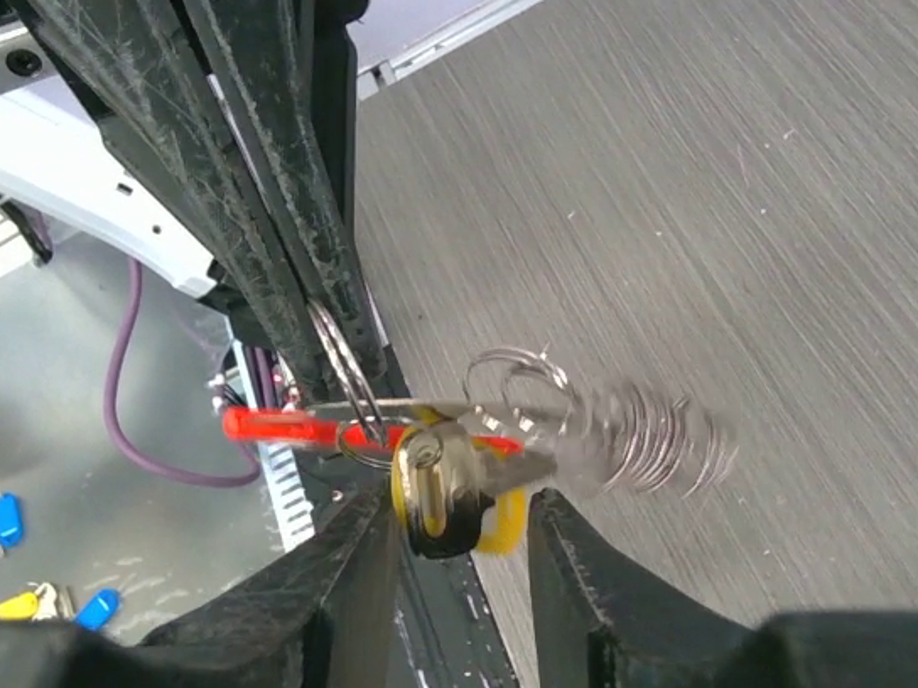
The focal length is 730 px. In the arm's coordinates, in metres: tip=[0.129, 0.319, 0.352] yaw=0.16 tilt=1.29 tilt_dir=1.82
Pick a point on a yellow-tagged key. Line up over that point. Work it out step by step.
Yellow-tagged key: at (449, 489)
Where the gripper would land: (460, 502)
Offset right in the image ≈ 0.003 m
Offset up in the image ≈ -0.002 m
Image right, in the arm's axes = (cos(yaw), sin(yaw)) = (cos(0.16), sin(0.16)) = (0.987, 0.159)
Image up, in the arm's axes = (-sin(yaw), cos(yaw)) = (-0.159, 0.987)
Move = offset right × image right + offset up × image up = 0.003 × (0.987, 0.159) + (-0.002) × (-0.159, 0.987) = (0.003, -0.001) m
Target = tip + move = (0.129, 0.319) + (0.003, -0.001) = (0.132, 0.318) m
Length of the move = √(0.003² + (-0.001)²) = 0.003 m
Already lined up (within 0.02 m)? 0.003 < 0.02, so yes
